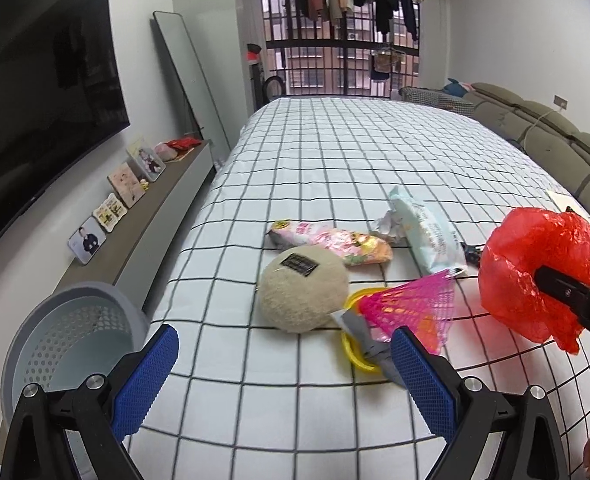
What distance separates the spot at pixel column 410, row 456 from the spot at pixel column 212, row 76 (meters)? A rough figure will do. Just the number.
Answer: 2.36
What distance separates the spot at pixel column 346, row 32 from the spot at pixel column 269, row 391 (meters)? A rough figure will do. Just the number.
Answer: 4.19
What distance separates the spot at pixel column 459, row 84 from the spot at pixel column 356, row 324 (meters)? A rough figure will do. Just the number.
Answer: 3.65
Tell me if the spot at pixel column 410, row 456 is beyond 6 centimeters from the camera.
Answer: yep
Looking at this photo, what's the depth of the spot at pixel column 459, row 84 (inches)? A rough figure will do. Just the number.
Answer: 96
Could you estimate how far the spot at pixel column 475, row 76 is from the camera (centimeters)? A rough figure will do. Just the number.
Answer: 233
